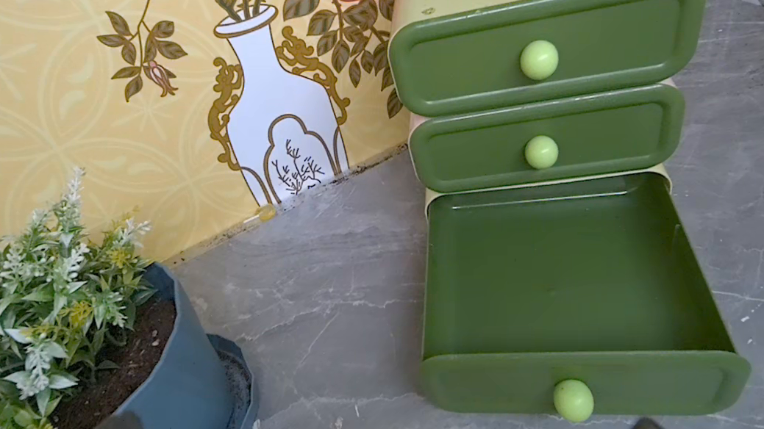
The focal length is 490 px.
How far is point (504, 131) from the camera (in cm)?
36.2
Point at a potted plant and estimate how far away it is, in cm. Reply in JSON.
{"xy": [54, 330], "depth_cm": 27.7}
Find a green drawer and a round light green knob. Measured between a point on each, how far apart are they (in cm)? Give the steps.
Green drawer: pixel (613, 131), depth ≈ 34.5 cm
Round light green knob: pixel (540, 55), depth ≈ 32.0 cm
Offset across the image ≈ 7.5 cm
Depth offset = 34.5 - 32.0 = 2.5 cm
Straight-line distance = √(offset across the image² + depth offset²) = √(7.5² + 2.5²) = 7.9 cm
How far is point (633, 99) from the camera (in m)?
0.331
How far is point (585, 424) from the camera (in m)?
0.338
